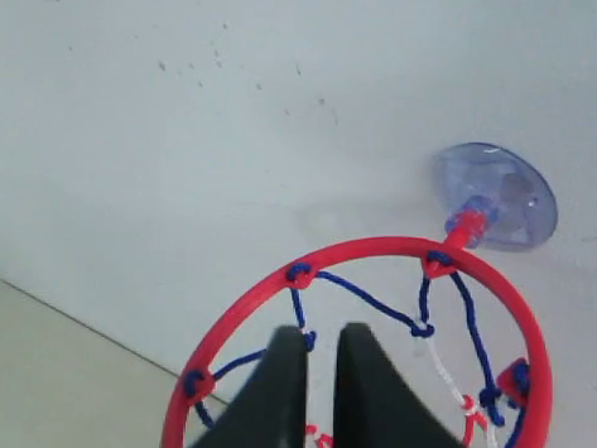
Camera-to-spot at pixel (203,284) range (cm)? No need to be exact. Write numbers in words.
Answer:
thirty-eight centimetres
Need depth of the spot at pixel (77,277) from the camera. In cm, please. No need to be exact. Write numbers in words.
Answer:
fifty-five centimetres
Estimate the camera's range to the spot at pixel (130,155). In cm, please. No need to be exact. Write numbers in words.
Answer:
thirty-four centimetres
